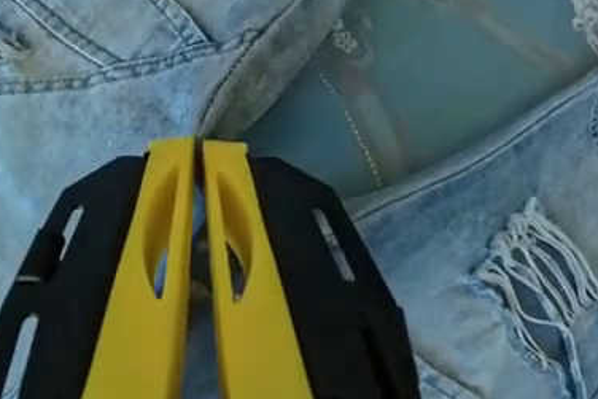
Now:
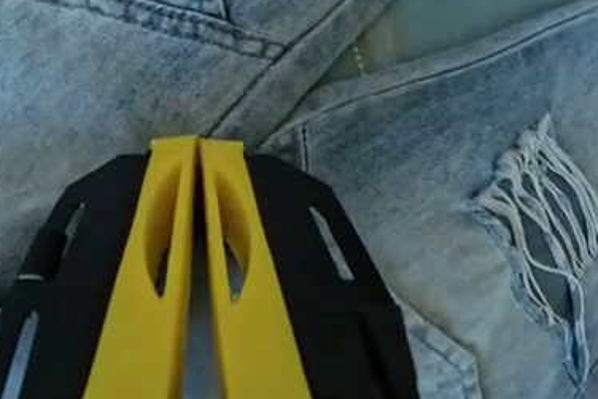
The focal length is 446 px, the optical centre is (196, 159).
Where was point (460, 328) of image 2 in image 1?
[465, 374]
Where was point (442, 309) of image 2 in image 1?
[450, 360]
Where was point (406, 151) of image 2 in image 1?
[411, 241]
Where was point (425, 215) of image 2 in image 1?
[429, 289]
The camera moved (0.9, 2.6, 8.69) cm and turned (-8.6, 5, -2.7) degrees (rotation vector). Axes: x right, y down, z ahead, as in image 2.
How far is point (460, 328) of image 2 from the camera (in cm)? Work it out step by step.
Match in image 1: (465, 374)
Lens distortion: too large to triangulate
Estimated depth ≈ 24.5 cm
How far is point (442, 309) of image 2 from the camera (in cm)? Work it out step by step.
Match in image 1: (450, 360)
Lens distortion: too large to triangulate
Estimated depth ≈ 24.6 cm
